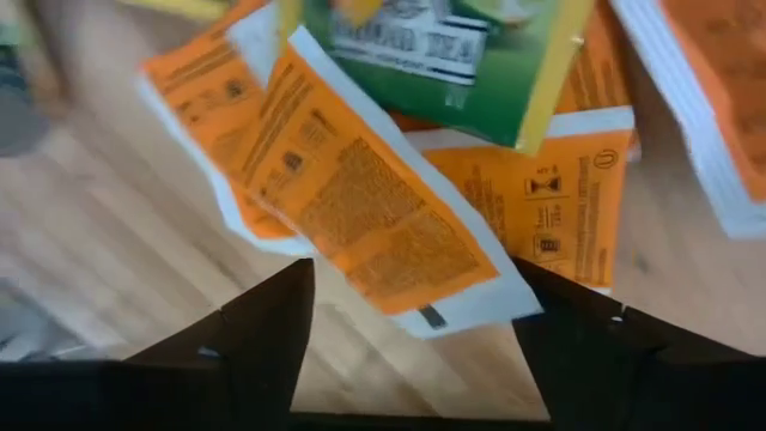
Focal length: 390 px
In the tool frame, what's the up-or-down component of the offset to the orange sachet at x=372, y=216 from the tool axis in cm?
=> up: 2.7 cm
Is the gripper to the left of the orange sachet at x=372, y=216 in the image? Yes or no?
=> no
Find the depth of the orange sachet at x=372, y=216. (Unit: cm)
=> 8.0 cm
